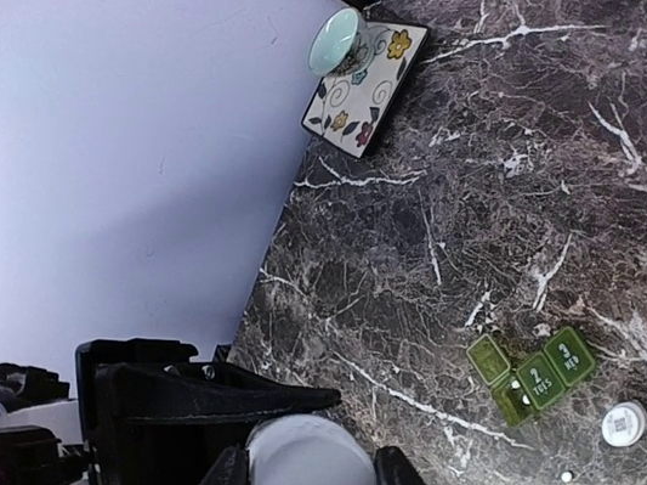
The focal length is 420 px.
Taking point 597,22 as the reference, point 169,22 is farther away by 26 centimetres.
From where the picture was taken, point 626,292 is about 26 centimetres away.
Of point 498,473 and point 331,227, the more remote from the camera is point 331,227.
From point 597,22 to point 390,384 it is 43 centimetres.
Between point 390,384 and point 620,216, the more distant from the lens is point 390,384.
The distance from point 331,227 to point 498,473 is 38 centimetres.
